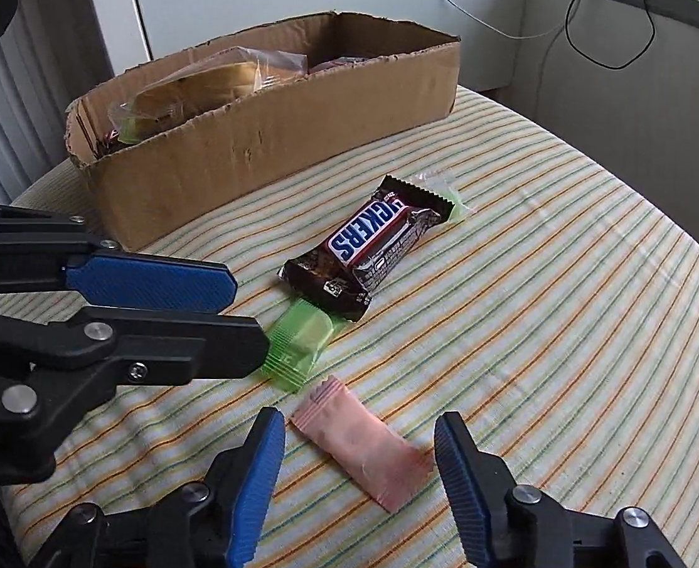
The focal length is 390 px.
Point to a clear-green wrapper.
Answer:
(457, 209)

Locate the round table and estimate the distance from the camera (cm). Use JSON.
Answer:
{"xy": [636, 364], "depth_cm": 13.4}

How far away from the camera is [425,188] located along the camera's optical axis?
0.200 m

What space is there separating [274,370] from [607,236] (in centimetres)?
19.0

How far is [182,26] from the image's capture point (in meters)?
0.293

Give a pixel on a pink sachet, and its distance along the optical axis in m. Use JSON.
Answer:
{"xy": [363, 452], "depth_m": 0.116}

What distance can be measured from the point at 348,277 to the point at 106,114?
25.8 centimetres

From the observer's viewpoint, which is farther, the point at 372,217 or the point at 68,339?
the point at 372,217

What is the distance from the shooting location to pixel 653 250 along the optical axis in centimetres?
17.8

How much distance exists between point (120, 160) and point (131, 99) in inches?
2.60

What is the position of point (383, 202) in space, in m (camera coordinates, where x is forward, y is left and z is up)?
(0.176, -0.015, 0.038)

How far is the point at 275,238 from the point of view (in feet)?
0.615

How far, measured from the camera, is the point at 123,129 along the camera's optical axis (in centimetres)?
18.6

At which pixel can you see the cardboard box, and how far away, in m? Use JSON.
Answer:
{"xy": [291, 132], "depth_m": 0.197}

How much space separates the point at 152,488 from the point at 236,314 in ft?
0.258

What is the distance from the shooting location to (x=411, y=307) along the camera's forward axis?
0.160m

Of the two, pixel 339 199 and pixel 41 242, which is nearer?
pixel 41 242

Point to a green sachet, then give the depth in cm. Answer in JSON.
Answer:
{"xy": [300, 342], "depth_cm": 14.2}

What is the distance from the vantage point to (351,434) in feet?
0.394

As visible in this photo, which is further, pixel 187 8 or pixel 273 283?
pixel 187 8

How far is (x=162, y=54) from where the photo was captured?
30.2 cm

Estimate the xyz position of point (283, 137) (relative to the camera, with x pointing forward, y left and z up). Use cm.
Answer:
(19.6, 3.5, 7.9)
